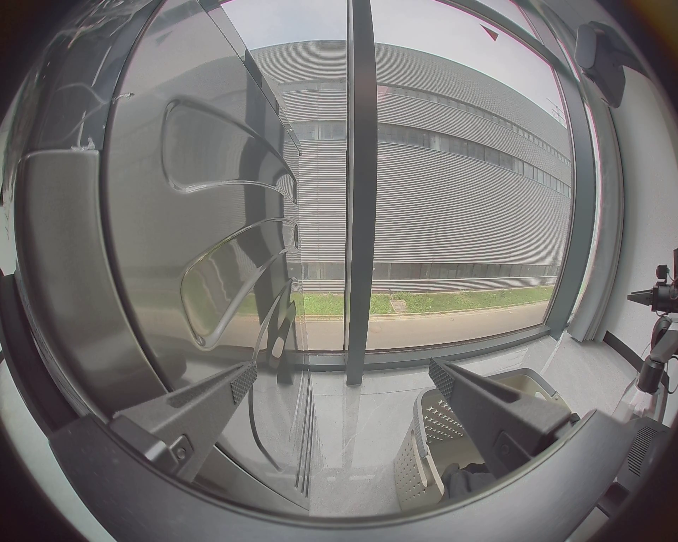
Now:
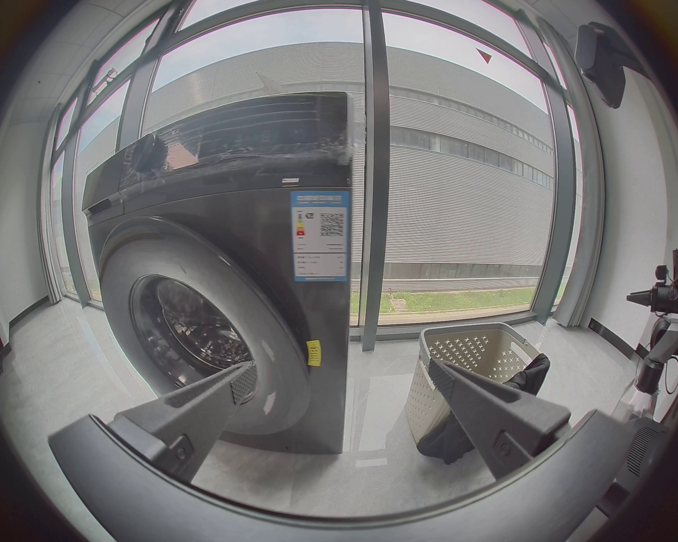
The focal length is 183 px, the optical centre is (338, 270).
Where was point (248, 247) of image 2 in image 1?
out of view
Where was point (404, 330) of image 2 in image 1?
[398, 357]
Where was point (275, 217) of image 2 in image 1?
out of view
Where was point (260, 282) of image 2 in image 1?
out of view
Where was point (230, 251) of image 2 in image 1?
out of view
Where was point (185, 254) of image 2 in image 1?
out of view
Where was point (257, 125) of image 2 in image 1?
out of view
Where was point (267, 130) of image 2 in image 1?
out of view
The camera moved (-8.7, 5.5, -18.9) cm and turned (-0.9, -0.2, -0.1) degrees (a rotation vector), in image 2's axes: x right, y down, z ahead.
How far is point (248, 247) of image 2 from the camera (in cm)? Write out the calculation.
Same point in image 1: out of view, so can't triangulate
Depth by eye ≈ 21.3 cm
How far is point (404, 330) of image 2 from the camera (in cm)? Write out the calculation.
Same point in image 1: (398, 357)
Lens distortion: too large to triangulate
Depth by eye ≈ 98.9 cm
